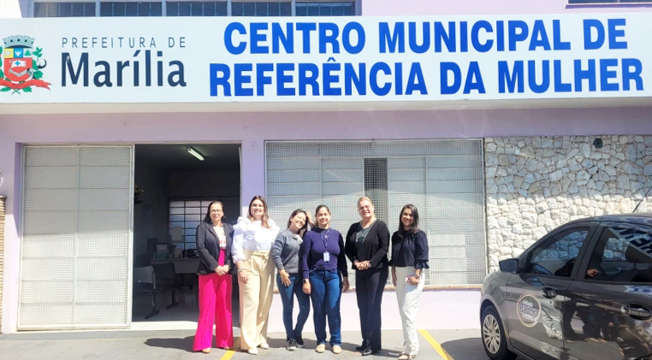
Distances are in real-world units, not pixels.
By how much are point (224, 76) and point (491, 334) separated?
15.2 feet

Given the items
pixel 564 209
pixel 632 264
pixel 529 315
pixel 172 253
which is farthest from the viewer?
pixel 172 253

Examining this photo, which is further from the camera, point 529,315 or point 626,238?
point 529,315

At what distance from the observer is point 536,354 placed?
16.5 ft

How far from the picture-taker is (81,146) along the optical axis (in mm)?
8289

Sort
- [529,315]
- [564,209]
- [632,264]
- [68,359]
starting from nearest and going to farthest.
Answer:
[632,264] → [529,315] → [68,359] → [564,209]

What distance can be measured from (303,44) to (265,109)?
107 cm

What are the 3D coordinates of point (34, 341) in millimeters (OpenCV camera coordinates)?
(-3920, 2176, 7449)

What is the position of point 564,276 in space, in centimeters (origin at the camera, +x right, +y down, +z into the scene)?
(204, 83, 474)

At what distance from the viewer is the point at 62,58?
736 cm

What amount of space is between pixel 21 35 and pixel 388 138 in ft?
17.0

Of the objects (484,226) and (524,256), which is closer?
(524,256)

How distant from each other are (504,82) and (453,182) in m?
1.65

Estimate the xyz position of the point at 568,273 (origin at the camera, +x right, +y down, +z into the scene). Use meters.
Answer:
(2.06, 0.79, 4.71)

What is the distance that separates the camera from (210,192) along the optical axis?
16.6 meters

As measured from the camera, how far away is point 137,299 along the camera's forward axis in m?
10.8

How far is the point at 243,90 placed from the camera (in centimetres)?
743

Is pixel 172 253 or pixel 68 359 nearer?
pixel 68 359

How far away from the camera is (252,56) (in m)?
7.48

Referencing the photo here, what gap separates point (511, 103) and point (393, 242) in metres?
2.95

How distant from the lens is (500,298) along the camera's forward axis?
5773 millimetres

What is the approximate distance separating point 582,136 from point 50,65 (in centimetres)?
755

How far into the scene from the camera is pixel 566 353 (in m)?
4.49
